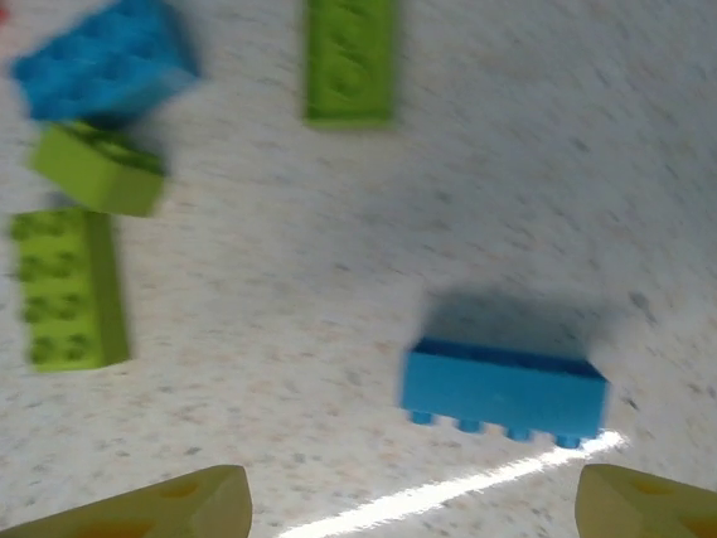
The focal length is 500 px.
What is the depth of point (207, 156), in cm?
19.5
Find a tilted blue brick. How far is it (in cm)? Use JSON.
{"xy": [107, 57], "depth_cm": 17.7}
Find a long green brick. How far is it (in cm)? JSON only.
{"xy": [349, 57], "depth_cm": 17.1}
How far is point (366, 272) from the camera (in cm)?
18.9
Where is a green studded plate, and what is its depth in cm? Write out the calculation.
Position in the image: (69, 287)
Edge pixels: (57, 209), (82, 370)
Size in pixels = √((82 - 57)² + (370 - 209)²) = 163 px
Actual size ≈ 6.2 cm
Depth = focal length · actual size / size in pixels = 500 · 6.2 / 163 = 19.0 cm
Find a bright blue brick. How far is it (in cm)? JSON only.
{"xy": [504, 393], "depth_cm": 15.3}
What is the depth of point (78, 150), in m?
0.170
